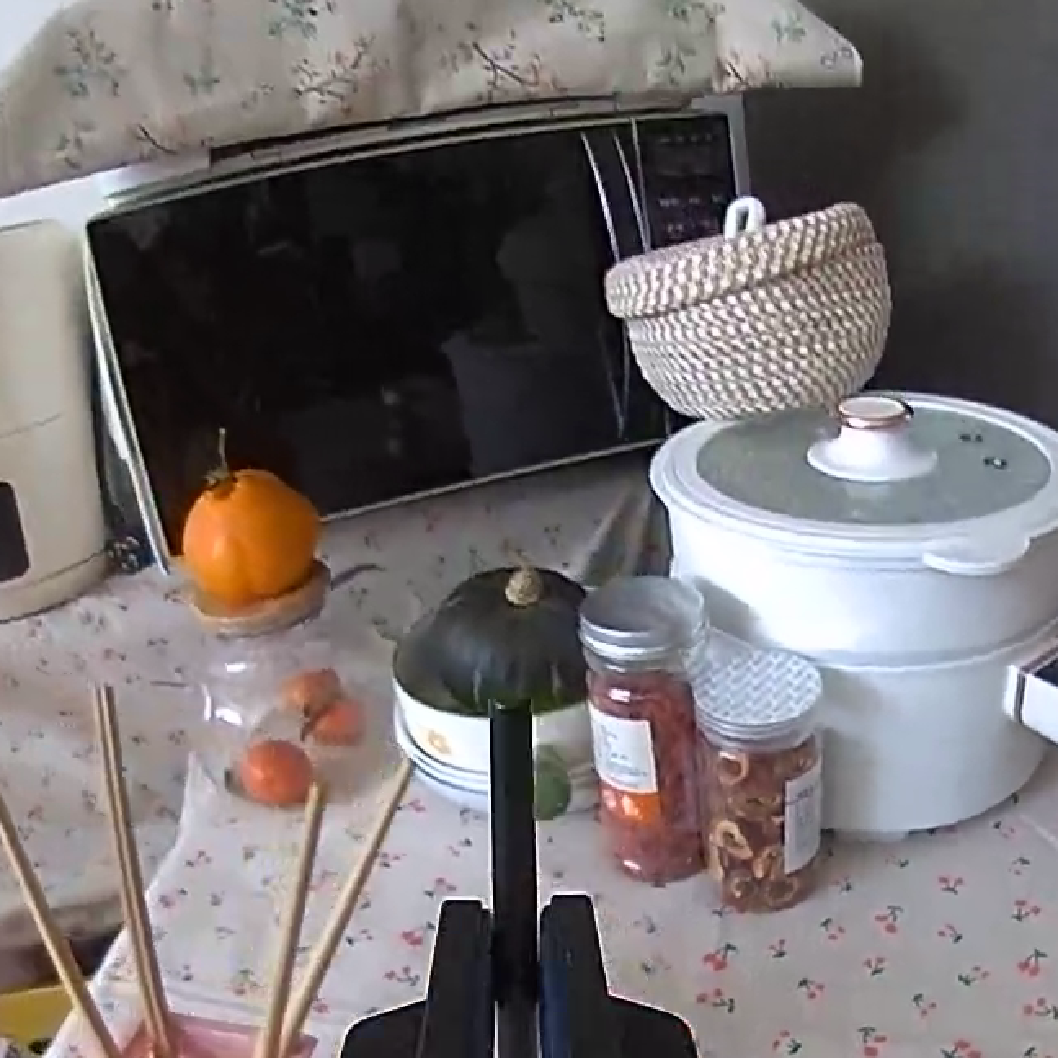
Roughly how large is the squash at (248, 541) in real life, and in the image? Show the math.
Physical span ~ 7.9 cm
Edges: (212, 604), (283, 483)
Span in the image = sqrt((283 - 212)**2 + (604 - 483)**2) = 140 px
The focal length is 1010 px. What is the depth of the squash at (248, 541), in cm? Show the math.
Distance from the camera = focal length * physical span / span in the image = 1010 * 7.9 / 140 = 57.0 cm
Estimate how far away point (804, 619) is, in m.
0.44
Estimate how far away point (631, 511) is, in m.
0.78
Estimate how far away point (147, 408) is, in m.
0.60
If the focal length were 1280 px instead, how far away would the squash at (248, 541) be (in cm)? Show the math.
Distance from the camera = focal length * physical span / span in the image = 1280 * 7.9 / 140 = 72.2 cm
